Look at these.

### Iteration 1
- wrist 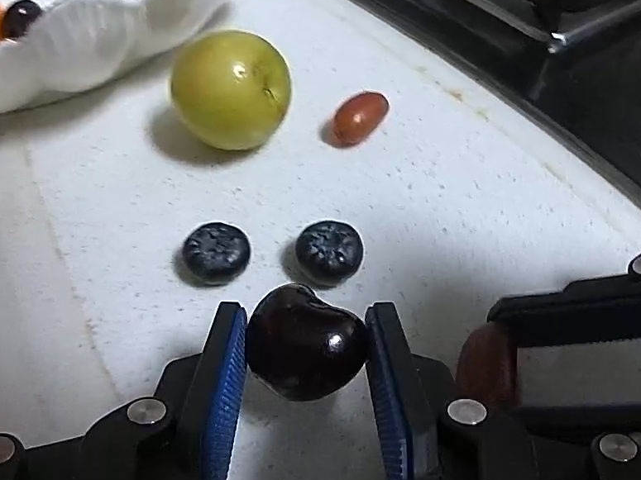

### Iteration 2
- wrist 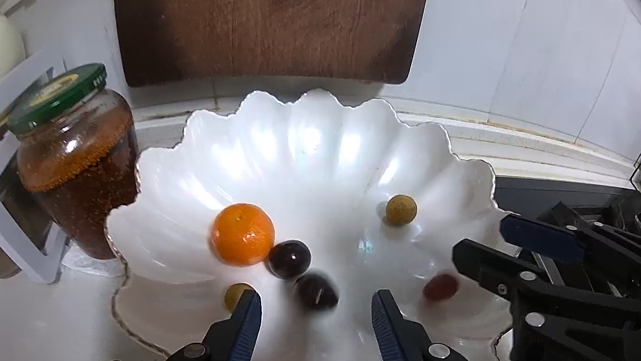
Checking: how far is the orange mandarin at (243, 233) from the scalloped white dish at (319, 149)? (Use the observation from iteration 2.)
My estimate is 5.2 inches.
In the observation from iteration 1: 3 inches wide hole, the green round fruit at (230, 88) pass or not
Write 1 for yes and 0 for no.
1
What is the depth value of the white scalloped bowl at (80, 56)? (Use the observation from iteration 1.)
Looks like 7.4 inches.
